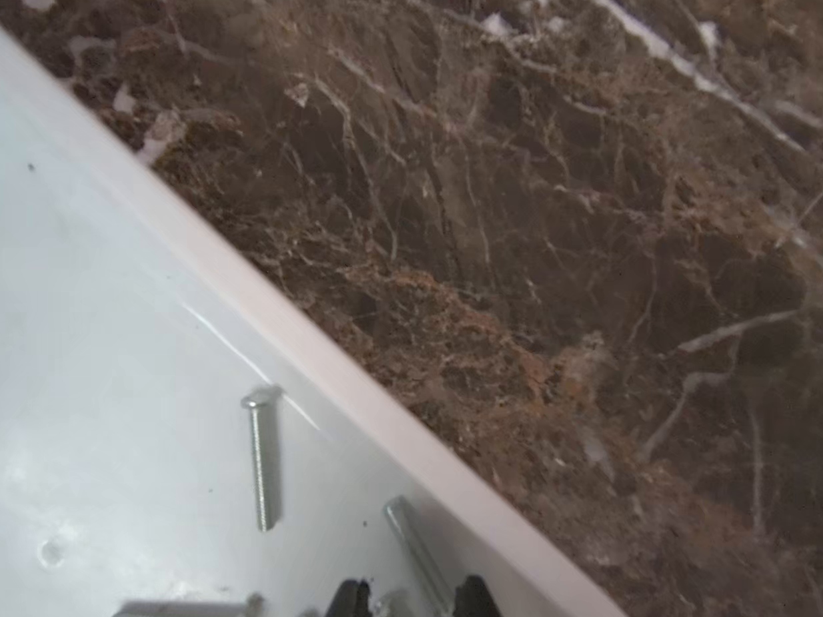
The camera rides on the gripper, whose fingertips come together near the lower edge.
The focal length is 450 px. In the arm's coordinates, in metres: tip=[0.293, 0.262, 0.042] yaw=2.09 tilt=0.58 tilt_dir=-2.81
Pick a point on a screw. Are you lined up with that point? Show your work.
Screw: pixel (386, 609)
Where the gripper would land: (395, 562)
Offset right in the picture: about -0.003 m
Offset up in the picture: about -0.011 m
Picture right, in the arm's axes = (cos(yaw), sin(yaw)) = (cos(2.09), sin(2.09)) = (-0.496, 0.868)
Picture up, in the arm's axes = (-sin(yaw), cos(yaw)) = (-0.868, -0.496)
Move = offset right * picture right + offset up * picture up = -0.003 * (-0.496, 0.868) + (-0.011) * (-0.868, -0.496) = (0.011, 0.003) m
Target = tip + move = (0.293, 0.262) + (0.011, 0.003) = (0.304, 0.265) m
Distance to move = sqrt(0.011^2 + 0.003^2) = 0.011 m
Lined up (within 0.02 m)? 0.011 < 0.02, so yes
